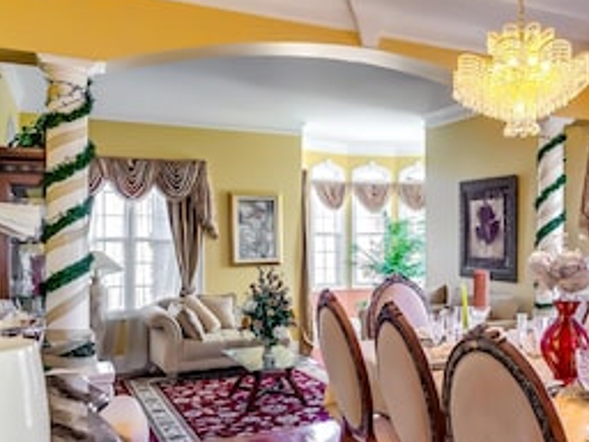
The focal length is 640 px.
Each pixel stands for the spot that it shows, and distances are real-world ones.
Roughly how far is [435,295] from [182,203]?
10.2 feet

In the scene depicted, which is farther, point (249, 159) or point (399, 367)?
point (249, 159)

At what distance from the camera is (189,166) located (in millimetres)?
7883

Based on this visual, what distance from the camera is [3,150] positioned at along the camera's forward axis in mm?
4969

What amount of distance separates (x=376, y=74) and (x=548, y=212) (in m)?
1.96

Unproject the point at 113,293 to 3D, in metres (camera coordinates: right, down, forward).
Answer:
(-1.91, 0.84, 7.79)

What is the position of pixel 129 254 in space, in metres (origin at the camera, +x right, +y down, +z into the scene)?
(-1.76, 0.40, 7.89)

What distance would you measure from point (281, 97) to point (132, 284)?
2833mm

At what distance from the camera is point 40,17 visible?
3763 millimetres

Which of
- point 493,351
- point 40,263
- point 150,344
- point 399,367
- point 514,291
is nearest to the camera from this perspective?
point 493,351

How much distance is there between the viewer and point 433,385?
2083 mm

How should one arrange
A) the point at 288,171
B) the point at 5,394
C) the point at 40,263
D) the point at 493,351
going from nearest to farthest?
1. the point at 5,394
2. the point at 493,351
3. the point at 40,263
4. the point at 288,171

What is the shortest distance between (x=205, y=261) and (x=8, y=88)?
2.73 m

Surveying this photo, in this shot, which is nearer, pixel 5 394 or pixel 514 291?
pixel 5 394

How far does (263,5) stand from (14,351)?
3.58 meters

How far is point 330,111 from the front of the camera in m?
7.47

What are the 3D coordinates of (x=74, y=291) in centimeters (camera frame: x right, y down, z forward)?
(-117, 41, 395)

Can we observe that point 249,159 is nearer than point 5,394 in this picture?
No

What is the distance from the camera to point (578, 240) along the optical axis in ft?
16.4

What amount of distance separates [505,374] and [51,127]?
3.08 meters

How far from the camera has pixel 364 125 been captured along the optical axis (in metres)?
8.37

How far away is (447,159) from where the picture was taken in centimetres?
722

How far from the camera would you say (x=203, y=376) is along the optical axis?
668 centimetres
